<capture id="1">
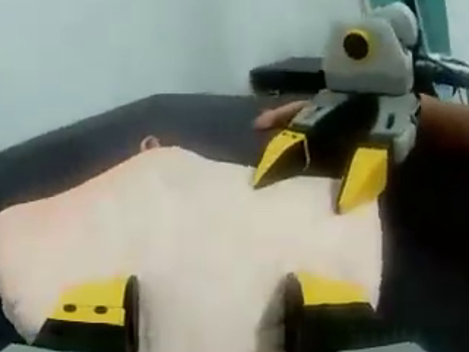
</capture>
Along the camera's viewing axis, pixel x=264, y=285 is 12.2 cm out.
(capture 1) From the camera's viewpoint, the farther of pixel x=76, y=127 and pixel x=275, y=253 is pixel x=76, y=127.
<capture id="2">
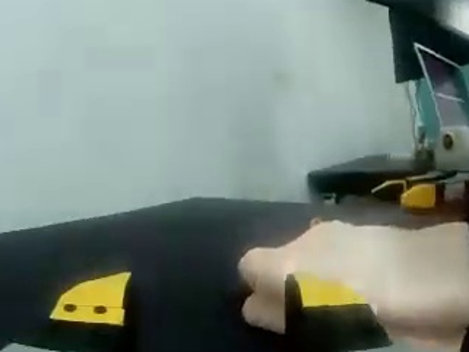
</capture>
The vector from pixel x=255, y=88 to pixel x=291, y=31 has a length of 41.8 cm.
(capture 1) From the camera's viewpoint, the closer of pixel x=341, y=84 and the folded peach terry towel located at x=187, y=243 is the folded peach terry towel located at x=187, y=243.
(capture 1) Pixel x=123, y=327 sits 7.6 cm from the camera.
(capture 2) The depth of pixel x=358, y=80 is 187.5 cm.
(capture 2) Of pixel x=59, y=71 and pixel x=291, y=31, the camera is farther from pixel x=291, y=31.
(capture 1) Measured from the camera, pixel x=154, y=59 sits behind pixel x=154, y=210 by 51.7 cm.
